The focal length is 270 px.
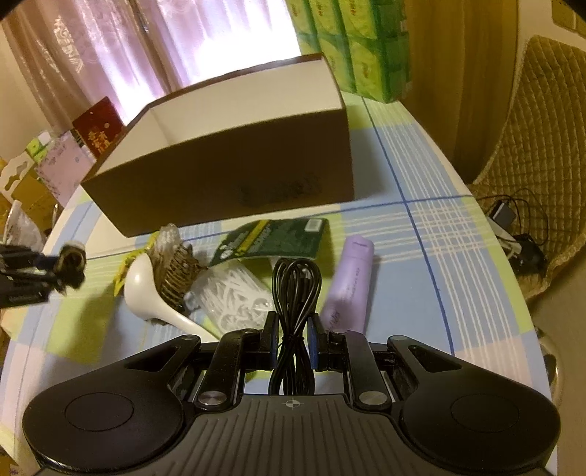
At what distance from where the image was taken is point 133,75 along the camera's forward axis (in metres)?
1.104

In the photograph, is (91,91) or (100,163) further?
(91,91)

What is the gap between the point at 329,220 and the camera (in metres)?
0.304

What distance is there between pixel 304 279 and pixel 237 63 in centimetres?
148.8

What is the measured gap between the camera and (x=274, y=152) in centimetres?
25.9

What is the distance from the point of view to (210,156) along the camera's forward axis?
260 millimetres

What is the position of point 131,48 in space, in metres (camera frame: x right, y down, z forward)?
(-0.863, -1.105, 0.967)

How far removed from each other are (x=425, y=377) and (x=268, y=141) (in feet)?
0.791

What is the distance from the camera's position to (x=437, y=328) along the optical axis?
204 mm

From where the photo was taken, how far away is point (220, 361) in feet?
0.239

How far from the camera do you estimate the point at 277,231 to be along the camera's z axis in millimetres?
287

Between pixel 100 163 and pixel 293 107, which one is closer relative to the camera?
pixel 100 163

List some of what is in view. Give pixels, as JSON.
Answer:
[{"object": "coiled black cable", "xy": [294, 293]}]

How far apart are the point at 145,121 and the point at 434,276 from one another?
1.726 ft

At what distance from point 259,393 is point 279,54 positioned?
1.489m

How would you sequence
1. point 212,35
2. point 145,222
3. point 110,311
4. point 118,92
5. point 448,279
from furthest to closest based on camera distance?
point 118,92
point 212,35
point 145,222
point 110,311
point 448,279

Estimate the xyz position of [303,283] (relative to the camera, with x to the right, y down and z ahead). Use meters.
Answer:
(0.006, 0.015, 0.140)

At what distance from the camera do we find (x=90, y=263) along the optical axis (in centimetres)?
36.6
